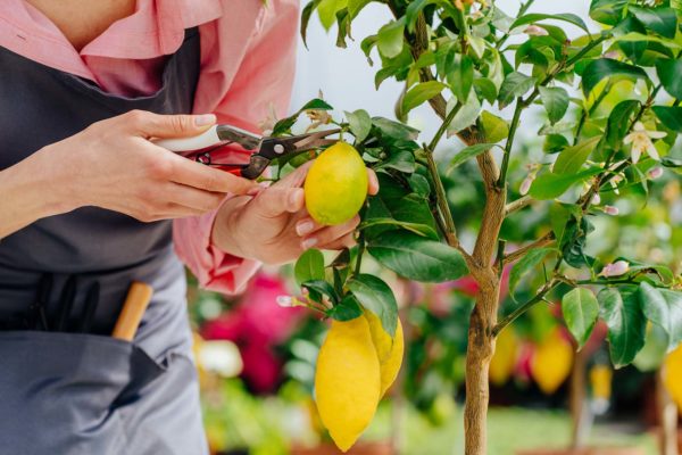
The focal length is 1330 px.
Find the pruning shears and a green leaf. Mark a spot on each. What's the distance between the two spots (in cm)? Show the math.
Pruning shears: pixel (248, 142), depth ≈ 111.1 cm
Green leaf: pixel (417, 257), depth ≈ 99.6 cm
Gap across the image ≈ 16.4 cm
Depth gap = 111.1 - 99.6 = 11.5 cm
Straight-line distance = √(gap across the image² + depth gap²) = √(16.4² + 11.5²) = 20.0 cm
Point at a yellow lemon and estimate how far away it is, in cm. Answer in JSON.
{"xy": [347, 381], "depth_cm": 101.7}
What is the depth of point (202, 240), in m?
1.362
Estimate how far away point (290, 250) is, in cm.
124.5
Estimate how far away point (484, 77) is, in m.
1.011
